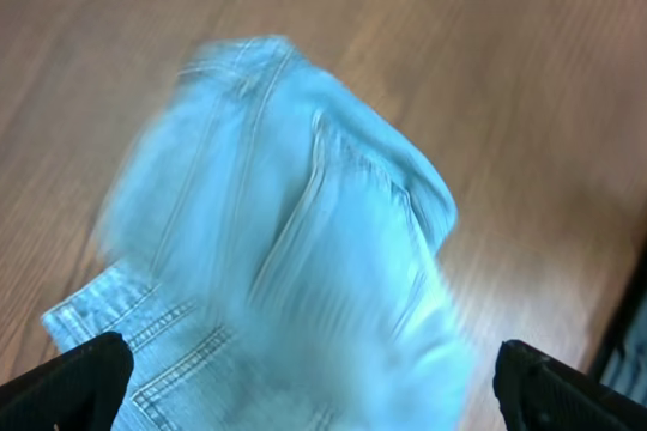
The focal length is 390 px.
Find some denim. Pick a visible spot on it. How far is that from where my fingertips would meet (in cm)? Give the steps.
Where the fingertips would meet: at (309, 353), depth: about 9.5 cm
Denim: at (270, 293), depth: about 34.7 cm
Ahead = object depth - fingertip depth = 34.7 - 9.5 = 25.2 cm
Right of the fingertips: about -3.7 cm
Down from the fingertips: about 3.5 cm
Straight-line distance = sqrt(ahead^2 + right^2 + down^2) = sqrt(25.2^2 + (-3.7)^2 + 3.5^2) = 25.7 cm
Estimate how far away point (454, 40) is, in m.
0.38
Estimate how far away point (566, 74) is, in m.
0.39
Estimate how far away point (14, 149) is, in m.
0.33
